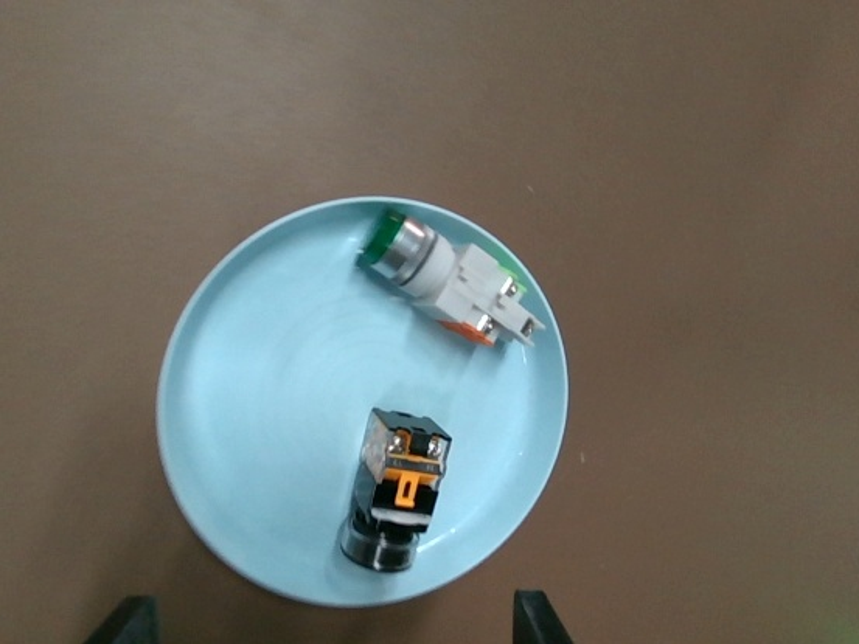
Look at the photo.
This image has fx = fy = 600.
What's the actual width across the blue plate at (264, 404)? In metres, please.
It measures about 0.186 m.
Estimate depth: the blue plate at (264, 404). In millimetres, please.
Roughly 267 mm from the viewpoint.
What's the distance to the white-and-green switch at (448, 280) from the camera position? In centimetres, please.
I'd say 24.4 cm.
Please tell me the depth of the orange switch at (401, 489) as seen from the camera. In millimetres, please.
252 mm, roughly.
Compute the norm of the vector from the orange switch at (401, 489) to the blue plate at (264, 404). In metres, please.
0.071 m
